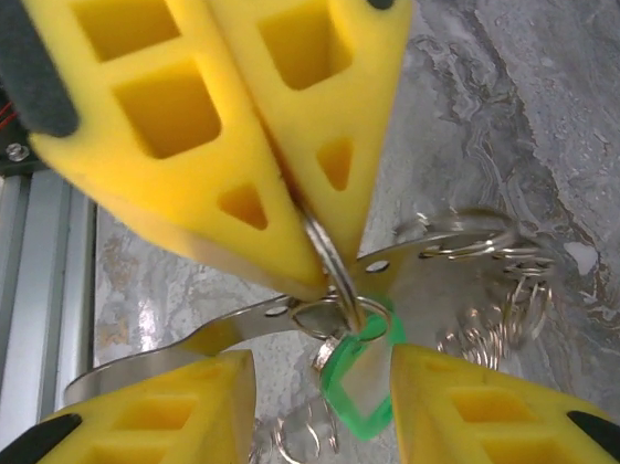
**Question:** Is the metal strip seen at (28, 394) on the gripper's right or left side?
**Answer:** Left

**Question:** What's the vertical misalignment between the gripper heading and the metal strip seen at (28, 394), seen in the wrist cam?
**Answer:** Down 11.7cm

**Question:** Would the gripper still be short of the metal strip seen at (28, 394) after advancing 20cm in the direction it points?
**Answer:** No

